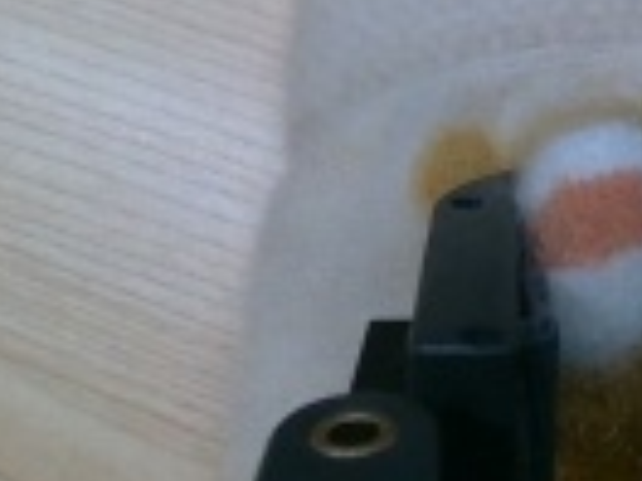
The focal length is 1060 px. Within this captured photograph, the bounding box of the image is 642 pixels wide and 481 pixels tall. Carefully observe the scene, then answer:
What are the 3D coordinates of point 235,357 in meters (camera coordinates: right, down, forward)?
(-0.011, 0.016, 0.157)

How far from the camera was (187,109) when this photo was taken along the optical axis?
7.07 inches

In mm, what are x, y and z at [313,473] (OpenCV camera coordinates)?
(0, 14, 66)

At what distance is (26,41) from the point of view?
0.191 m

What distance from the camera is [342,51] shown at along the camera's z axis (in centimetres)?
16.1

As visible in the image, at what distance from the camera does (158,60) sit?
0.606ft

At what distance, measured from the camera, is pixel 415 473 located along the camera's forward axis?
6.5cm

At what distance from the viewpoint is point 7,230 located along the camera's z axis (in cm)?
17.4

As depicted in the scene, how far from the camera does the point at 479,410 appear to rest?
73 millimetres

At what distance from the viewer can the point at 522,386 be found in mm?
76

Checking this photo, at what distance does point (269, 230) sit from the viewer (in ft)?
0.527

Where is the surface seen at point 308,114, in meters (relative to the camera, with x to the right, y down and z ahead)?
(-0.001, -0.019, 0.165)
